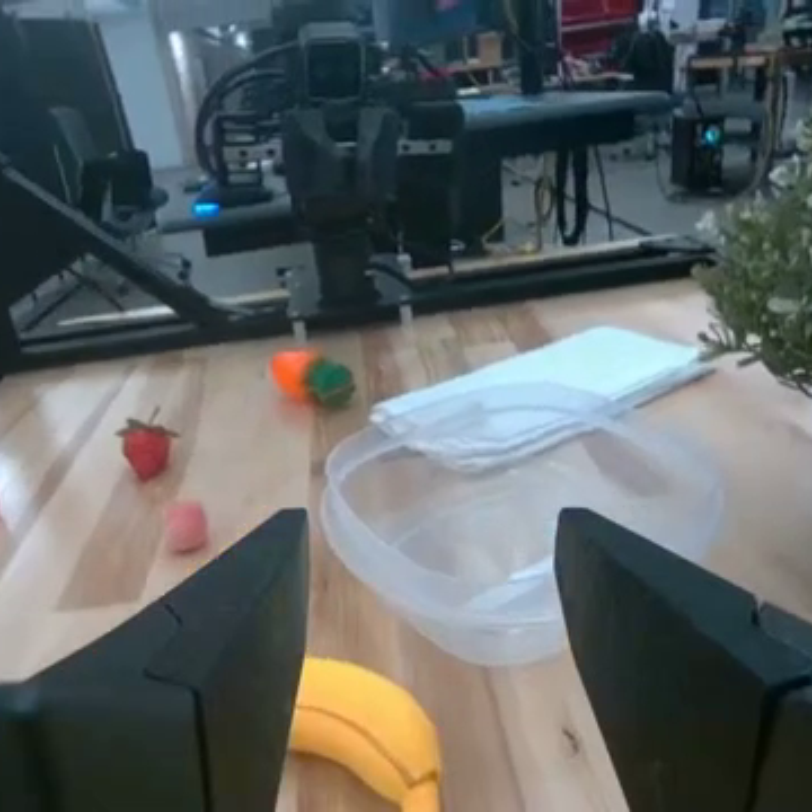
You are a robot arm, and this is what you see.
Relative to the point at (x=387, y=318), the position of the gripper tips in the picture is lower.
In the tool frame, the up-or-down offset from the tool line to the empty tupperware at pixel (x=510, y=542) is 5.5 inches down.
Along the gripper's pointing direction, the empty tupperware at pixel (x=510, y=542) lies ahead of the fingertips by 9.3 inches.
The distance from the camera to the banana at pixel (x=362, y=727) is 10.0 inches.
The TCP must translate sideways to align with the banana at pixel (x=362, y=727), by 0.5 inches to the left.
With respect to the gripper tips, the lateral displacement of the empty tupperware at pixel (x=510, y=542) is 2.6 inches to the right.
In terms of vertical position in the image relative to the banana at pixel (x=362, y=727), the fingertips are further up.
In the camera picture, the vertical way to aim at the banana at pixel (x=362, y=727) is down.
